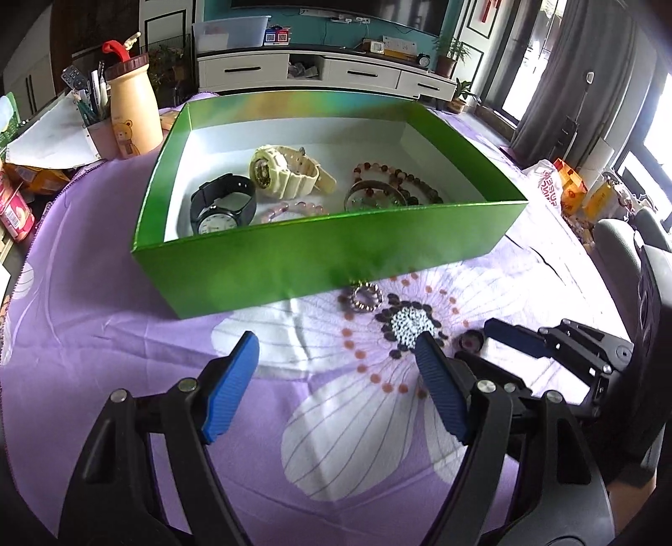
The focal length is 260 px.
Range to the surface at <211, 182>? Answer in millimeters.
197
How far away from the viewer does the surface at <481, 176> sit? Answer in millimeters.
213
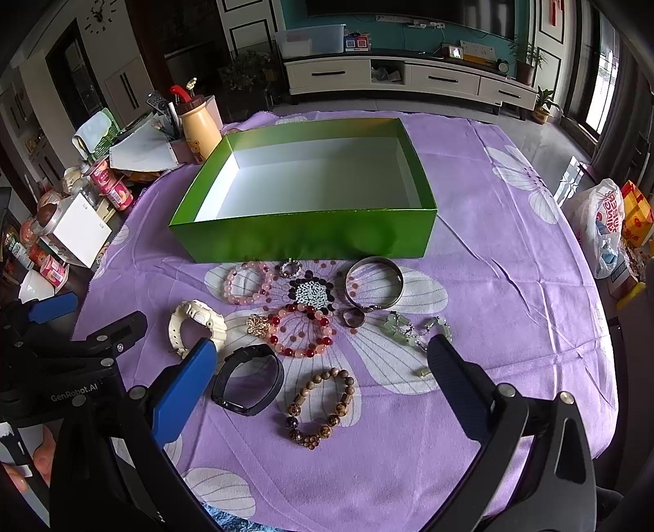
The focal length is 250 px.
Range to the surface at <454, 141>? Answer in millimeters.
394
How far away from the viewer does the surface at <304, 163> sit? Answer in millimeters.
384
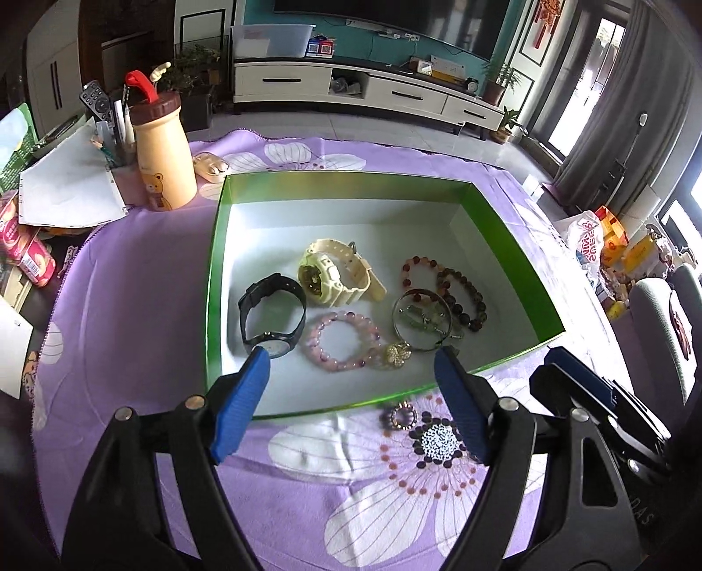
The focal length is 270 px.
Range to the surface at <454, 324>? Answer in millimeters.
249
How far away from the viewer does the surface at <453, 228> sit? Answer in millimeters.
336
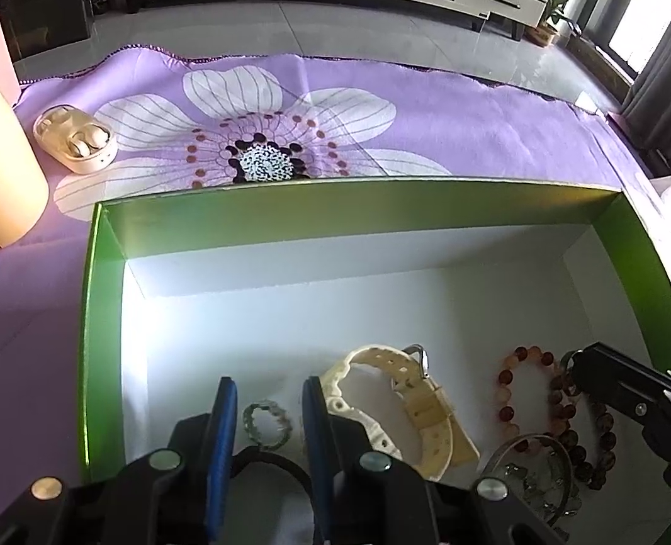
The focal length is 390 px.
Range to the surface at <568, 92>? Answer in millimeters.
1621
How far away from the viewer does the surface at <408, 341> sit? Answer in millimeters.
186
